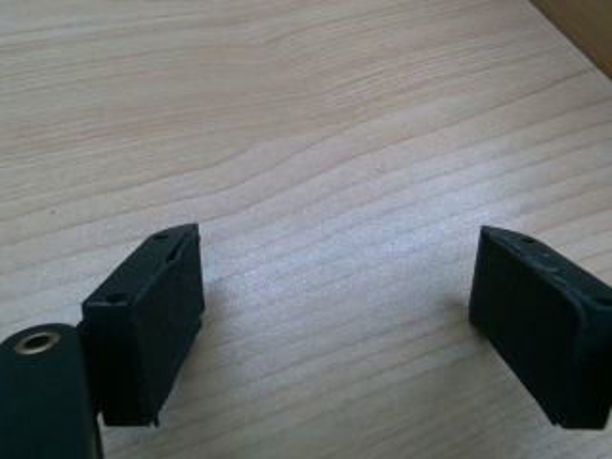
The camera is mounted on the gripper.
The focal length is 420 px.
The depth of the surface at (x=427, y=423) is 3.7 inches.
The z-distance from the camera to the surface at (x=276, y=314) is 4.1 inches.
The surface at (x=433, y=299) and the surface at (x=276, y=314) sit about 1.6 inches from each other.
Given the surface at (x=54, y=153) and the surface at (x=433, y=299), the farther one from the lens is the surface at (x=54, y=153).
Between the surface at (x=507, y=184) and the surface at (x=396, y=341), the one lying at greater depth is the surface at (x=507, y=184).
Relative to the camera, the surface at (x=155, y=433) sits at a depth of 3.6 inches.
A straight line from the surface at (x=155, y=433) to the surface at (x=54, y=153) would be 3.6 inches long.
